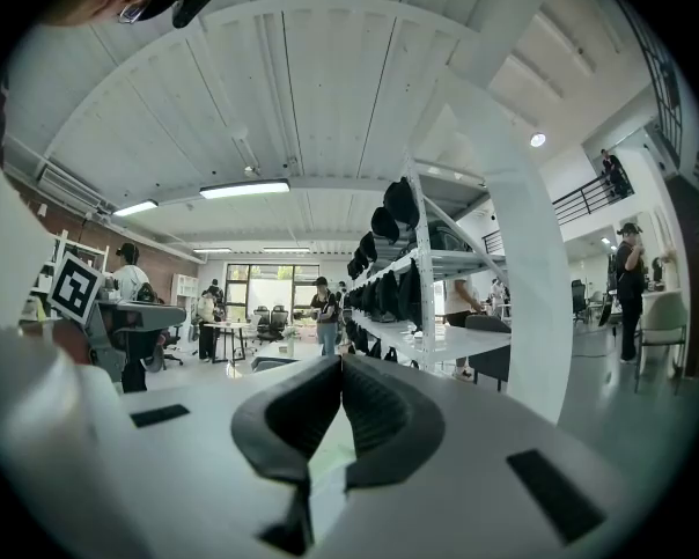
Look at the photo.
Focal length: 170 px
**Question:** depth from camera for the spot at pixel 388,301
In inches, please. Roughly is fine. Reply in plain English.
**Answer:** The spot at pixel 388,301 lies at roughly 34 inches from the camera.

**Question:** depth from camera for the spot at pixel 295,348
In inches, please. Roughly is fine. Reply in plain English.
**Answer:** The spot at pixel 295,348 lies at roughly 77 inches from the camera.

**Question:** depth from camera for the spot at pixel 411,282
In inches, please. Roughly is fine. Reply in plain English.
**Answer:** The spot at pixel 411,282 lies at roughly 26 inches from the camera.

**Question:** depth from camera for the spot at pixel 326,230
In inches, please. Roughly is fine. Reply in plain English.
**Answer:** The spot at pixel 326,230 lies at roughly 151 inches from the camera.

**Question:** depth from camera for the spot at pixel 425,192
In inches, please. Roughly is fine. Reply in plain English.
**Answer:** The spot at pixel 425,192 lies at roughly 36 inches from the camera.

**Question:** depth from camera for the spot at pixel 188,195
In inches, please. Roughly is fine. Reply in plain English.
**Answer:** The spot at pixel 188,195 lies at roughly 71 inches from the camera.

